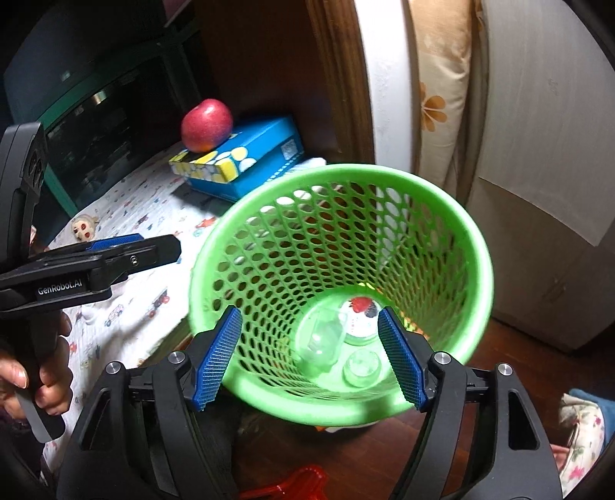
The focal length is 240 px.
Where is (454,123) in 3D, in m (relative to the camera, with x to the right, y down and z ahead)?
(0.352, -0.303, 0.436)

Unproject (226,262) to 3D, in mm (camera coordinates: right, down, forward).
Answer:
(-92, 16, 249)

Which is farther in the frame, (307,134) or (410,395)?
(307,134)

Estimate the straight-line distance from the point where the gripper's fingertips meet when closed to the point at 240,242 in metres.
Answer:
0.166

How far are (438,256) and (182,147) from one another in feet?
2.778

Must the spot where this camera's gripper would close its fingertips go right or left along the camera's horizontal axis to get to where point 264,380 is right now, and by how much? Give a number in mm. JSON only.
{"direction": "left", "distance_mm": 38}

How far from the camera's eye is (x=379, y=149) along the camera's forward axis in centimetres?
46.0

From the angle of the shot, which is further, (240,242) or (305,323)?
(305,323)

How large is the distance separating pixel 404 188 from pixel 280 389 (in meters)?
0.234

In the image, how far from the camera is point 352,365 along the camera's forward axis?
32.8cm

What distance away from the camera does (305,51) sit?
0.244 meters

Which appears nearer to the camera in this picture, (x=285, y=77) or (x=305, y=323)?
(x=285, y=77)

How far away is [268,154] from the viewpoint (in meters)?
0.343

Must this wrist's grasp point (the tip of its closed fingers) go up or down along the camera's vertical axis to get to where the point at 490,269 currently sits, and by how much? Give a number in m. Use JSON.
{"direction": "up", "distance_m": 0.020}

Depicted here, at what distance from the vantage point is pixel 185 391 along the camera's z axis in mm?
60

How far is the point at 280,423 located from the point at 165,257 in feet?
2.398

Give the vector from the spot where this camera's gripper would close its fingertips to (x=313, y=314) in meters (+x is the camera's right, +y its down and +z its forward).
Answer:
(0.006, 0.079, 0.274)

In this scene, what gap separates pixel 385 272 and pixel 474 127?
54.0 cm

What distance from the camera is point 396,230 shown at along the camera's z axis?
293 mm

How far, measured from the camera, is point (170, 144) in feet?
2.518

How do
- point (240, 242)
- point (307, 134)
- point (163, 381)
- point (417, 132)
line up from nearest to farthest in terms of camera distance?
1. point (163, 381)
2. point (240, 242)
3. point (307, 134)
4. point (417, 132)

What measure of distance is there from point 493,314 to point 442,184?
508 millimetres

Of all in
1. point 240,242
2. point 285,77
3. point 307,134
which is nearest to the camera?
point 240,242

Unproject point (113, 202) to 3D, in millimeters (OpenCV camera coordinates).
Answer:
(-687, -160, 608)

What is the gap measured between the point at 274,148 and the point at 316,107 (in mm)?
92

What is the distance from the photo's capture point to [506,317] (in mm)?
591

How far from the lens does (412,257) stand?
295 millimetres
